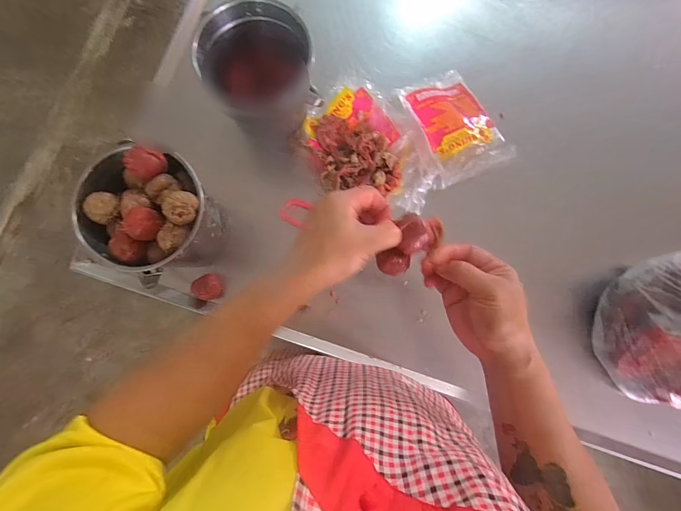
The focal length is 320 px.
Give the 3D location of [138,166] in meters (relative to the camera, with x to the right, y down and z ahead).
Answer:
(-0.206, -0.091, 0.329)

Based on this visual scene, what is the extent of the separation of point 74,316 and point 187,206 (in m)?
1.27

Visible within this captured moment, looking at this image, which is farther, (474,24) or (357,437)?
(474,24)

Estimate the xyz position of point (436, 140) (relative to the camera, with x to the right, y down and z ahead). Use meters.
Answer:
(0.137, -0.165, 0.463)

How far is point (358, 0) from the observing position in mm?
533

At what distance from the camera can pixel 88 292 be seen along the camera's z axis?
4.019ft

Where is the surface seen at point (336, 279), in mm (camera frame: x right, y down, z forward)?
(-4, 20, 265)

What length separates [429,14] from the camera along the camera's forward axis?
0.53 meters

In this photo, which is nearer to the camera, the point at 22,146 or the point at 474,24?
the point at 474,24

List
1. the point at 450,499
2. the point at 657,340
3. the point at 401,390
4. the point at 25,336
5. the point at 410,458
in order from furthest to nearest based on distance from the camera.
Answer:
1. the point at 25,336
2. the point at 657,340
3. the point at 401,390
4. the point at 410,458
5. the point at 450,499

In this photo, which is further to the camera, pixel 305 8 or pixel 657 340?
pixel 305 8

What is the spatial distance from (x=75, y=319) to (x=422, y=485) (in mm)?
1465

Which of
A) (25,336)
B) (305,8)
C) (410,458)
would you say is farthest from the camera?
(25,336)

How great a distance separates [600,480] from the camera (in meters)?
0.27

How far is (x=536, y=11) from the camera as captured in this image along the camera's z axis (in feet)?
1.73

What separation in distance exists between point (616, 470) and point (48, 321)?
2.28 metres

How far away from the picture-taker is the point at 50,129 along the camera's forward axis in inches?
51.11

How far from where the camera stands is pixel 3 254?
1.22m

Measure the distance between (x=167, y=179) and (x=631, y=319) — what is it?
0.58m

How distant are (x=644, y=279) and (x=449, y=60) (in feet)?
1.35

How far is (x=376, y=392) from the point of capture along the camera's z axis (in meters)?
0.30

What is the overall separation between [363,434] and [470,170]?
1.302ft

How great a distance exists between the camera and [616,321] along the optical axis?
0.42 metres
